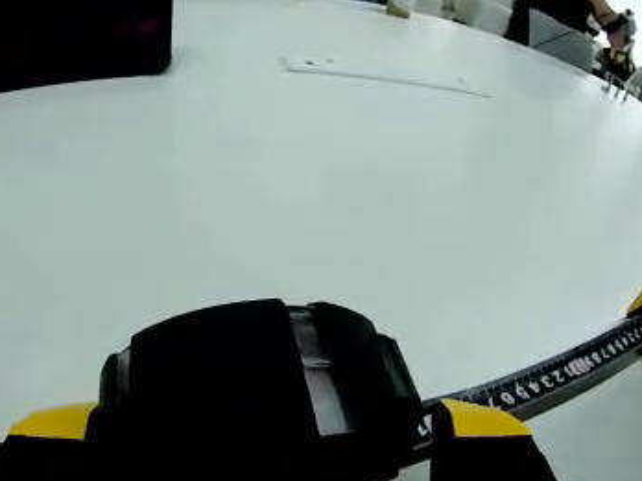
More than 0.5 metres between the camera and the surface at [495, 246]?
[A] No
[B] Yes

[A] No

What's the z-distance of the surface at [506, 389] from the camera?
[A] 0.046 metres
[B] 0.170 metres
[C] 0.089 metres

[B] 0.170 metres

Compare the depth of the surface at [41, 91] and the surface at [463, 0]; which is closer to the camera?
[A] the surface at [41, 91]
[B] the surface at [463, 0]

[A] the surface at [41, 91]

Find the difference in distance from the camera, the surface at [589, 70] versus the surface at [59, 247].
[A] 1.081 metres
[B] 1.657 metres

[A] 1.081 metres

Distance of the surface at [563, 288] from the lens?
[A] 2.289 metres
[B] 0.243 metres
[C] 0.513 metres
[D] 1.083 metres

[B] 0.243 metres

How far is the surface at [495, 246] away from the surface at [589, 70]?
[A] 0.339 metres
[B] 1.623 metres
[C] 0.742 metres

[B] 1.623 metres

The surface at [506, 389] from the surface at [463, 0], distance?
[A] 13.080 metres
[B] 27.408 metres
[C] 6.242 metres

[C] 6.242 metres

